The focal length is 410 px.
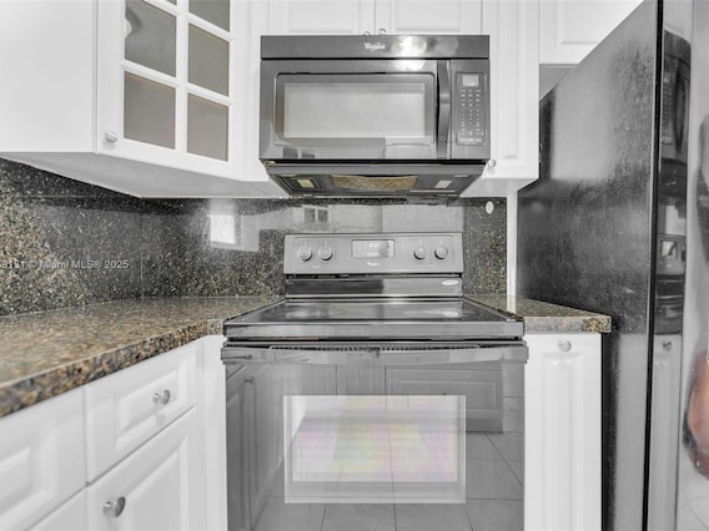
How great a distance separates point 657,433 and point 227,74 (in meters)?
1.58

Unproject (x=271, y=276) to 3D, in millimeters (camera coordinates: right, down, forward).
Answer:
(-356, 46, 1768)

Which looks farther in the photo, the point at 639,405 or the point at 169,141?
the point at 169,141

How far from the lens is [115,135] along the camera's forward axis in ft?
3.41

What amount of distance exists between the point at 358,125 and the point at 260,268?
781mm

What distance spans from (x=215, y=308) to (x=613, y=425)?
1.24 m

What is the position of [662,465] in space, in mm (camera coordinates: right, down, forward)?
(718, 467, 924)

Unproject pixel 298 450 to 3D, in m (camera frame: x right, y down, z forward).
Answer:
(-0.14, 0.48, 1.05)

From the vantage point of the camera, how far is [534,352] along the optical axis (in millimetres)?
1100

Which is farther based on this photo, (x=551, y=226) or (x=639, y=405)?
(x=551, y=226)

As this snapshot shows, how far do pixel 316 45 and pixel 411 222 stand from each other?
2.55ft

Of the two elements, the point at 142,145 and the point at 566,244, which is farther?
the point at 566,244

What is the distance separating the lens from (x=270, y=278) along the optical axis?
1.77 meters

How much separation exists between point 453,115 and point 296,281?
2.79 ft

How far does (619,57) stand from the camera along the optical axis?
1052mm

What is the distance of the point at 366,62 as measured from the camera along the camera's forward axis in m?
1.27

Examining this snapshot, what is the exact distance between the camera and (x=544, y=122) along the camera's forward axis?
58.4 inches

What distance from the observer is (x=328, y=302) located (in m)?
1.60

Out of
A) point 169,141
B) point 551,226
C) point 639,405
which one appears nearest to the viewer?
point 639,405

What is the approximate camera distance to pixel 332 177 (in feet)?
4.75

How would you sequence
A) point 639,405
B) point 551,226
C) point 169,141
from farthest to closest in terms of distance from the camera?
point 551,226 → point 169,141 → point 639,405

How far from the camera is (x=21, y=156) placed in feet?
3.52

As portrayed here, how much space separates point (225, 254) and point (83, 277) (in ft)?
1.73
